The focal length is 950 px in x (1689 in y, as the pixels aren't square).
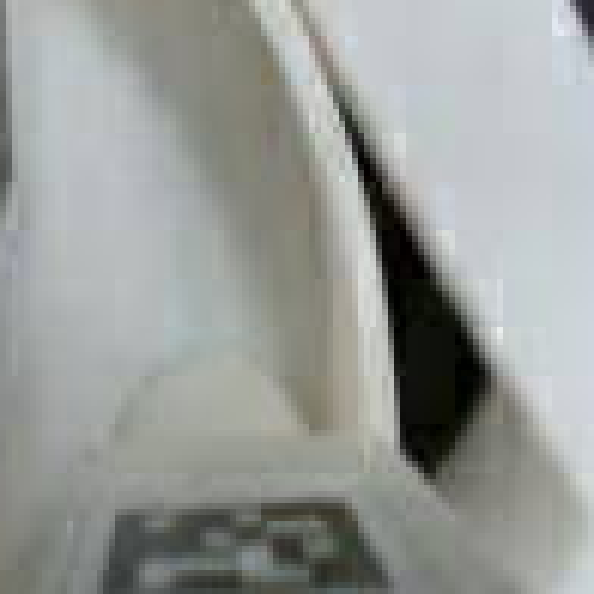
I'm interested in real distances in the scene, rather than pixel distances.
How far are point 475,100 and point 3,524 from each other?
0.232ft

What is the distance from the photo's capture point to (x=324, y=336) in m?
0.127

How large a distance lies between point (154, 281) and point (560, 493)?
0.055m

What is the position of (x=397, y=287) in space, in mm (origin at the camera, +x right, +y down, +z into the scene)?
(14, -1, 142)

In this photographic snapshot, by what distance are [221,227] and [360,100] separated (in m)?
0.026

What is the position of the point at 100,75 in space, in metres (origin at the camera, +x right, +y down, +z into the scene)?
(-0.025, -0.016, 0.122)

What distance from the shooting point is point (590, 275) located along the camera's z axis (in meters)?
0.118

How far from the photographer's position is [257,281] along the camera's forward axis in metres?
0.129

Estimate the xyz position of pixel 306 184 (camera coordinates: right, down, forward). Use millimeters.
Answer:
(1, -8, 124)

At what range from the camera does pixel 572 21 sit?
11.2 centimetres

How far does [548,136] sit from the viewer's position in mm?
114

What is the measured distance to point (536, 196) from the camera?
11.5 centimetres

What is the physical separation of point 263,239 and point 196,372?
1.4cm

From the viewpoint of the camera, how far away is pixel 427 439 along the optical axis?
5.79 inches

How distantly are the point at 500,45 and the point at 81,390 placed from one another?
0.196 ft

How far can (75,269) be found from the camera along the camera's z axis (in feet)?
0.415

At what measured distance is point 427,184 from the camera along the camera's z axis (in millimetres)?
113
